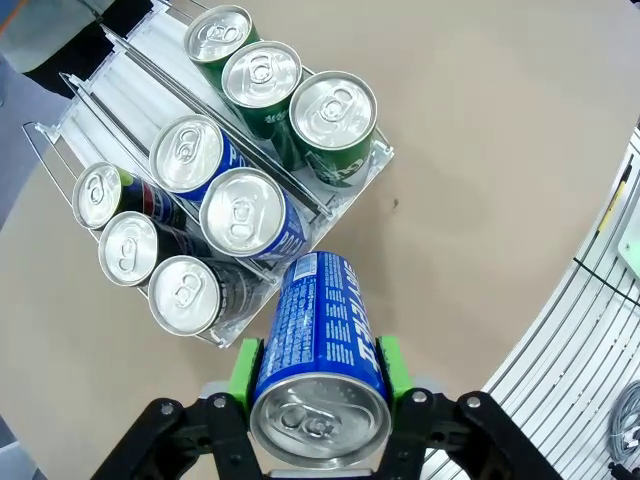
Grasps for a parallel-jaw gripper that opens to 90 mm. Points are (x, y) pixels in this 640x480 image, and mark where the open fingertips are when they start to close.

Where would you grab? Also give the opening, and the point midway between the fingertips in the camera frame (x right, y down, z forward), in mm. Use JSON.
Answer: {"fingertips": [[63, 93], [77, 69]], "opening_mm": 39, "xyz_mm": [-344, -221, 372]}

